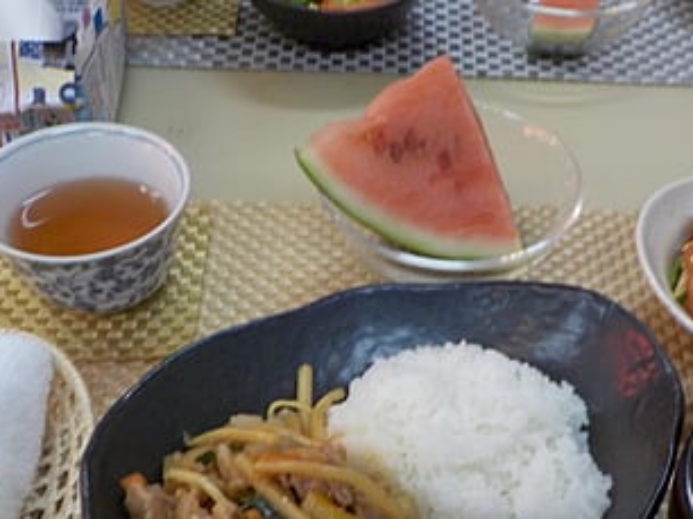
### What's the z-distance of the watermelon slice located at x=417, y=168 from the camera? (in millimetres) Roughly is fine.
665 millimetres.

### In this photo, does the spot at pixel x=19, y=488 lie less than 1200 millimetres from the point the shot was taken from?
Yes.

### Along the viewing direction, how far away is the spot at pixel x=454, y=3? (in millimetres) Roughly is fine.
844 millimetres.

### Of the spot at pixel x=170, y=91 and the spot at pixel x=5, y=447, which lies nearer to the camera?
The spot at pixel x=5, y=447.

### If you stretched a string from the watermelon slice located at x=417, y=168 straight to the spot at pixel x=19, y=488, how long would it be? (in millimetres) Roughly is fine.
237 millimetres.

